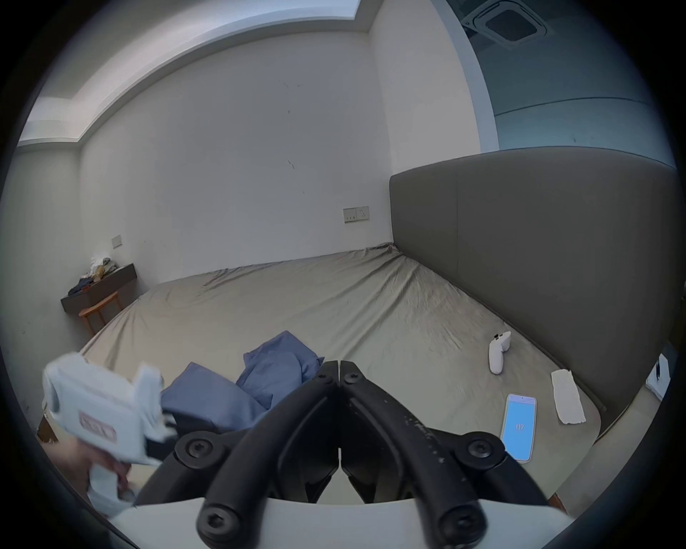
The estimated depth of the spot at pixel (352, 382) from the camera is 8.2 cm.
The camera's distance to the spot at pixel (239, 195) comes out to 118.7 cm.
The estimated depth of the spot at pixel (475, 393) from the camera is 31.1 cm.
